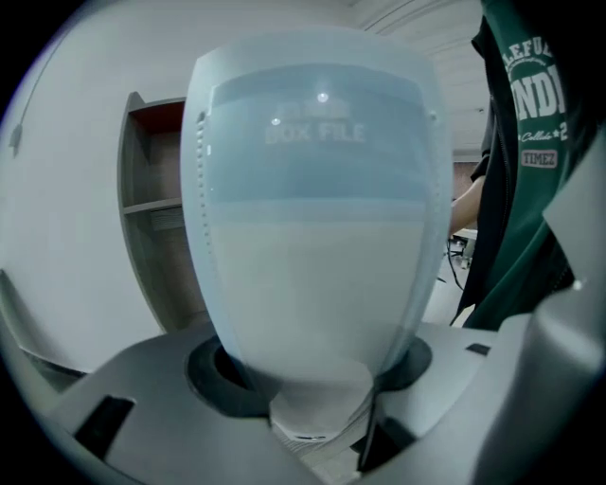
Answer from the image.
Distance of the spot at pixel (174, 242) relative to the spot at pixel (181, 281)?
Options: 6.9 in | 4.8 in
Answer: 4.8 in
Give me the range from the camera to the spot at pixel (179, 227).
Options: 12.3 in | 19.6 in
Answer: 12.3 in
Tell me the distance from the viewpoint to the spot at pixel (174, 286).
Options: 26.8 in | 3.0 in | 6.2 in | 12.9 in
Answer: 12.9 in
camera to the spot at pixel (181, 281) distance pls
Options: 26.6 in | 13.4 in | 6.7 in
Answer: 13.4 in
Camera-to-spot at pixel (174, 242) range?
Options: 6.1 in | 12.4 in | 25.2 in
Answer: 12.4 in
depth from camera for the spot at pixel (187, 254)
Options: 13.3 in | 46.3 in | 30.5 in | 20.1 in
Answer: 13.3 in
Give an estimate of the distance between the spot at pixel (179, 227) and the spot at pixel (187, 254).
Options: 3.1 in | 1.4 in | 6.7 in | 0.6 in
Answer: 3.1 in
